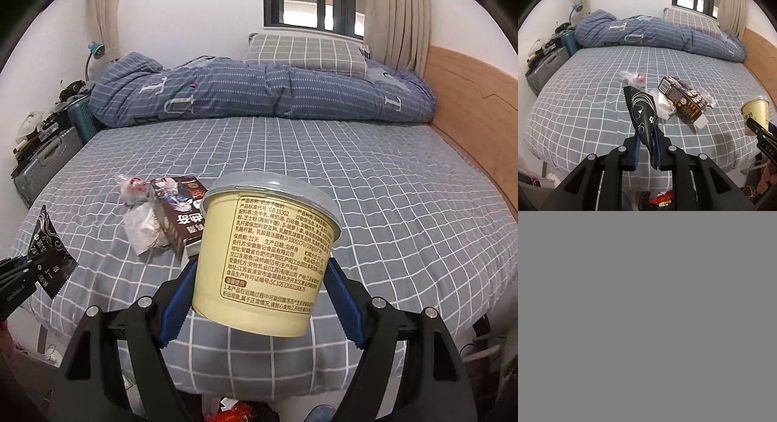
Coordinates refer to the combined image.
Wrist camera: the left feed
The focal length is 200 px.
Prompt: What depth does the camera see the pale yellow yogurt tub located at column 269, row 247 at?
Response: ~7.6 cm

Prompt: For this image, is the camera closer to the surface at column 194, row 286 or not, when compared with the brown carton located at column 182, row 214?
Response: Yes

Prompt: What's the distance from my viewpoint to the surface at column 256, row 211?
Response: ~8.0 cm

